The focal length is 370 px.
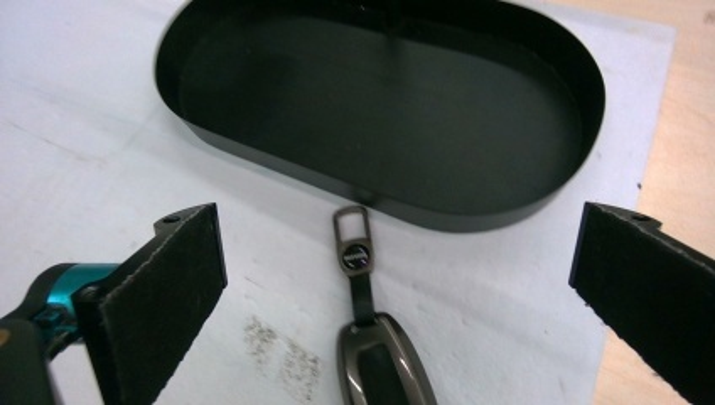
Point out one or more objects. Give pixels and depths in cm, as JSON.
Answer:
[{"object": "key fob", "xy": [383, 358], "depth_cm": 17.4}]

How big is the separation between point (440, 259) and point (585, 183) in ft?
0.314

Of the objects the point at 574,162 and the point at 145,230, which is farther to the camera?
the point at 145,230

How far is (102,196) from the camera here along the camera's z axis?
256 mm

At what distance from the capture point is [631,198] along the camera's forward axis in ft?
0.672

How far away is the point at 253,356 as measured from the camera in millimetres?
200

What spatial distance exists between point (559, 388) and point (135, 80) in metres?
0.355

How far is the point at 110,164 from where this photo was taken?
10.45 inches

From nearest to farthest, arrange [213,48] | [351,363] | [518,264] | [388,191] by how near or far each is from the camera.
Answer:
[351,363]
[518,264]
[388,191]
[213,48]

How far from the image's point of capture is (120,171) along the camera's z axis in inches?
10.32

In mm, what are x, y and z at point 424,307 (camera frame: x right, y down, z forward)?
(36, 57, 197)

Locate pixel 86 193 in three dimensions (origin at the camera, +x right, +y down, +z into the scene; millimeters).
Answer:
(-192, -6, 258)

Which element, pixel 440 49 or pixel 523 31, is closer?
pixel 523 31

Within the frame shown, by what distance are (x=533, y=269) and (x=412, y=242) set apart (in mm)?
66

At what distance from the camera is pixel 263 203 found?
0.774 ft

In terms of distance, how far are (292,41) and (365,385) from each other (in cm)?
24.7

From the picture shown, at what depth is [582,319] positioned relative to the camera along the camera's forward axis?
0.182 m

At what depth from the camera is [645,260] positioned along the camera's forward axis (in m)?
0.071
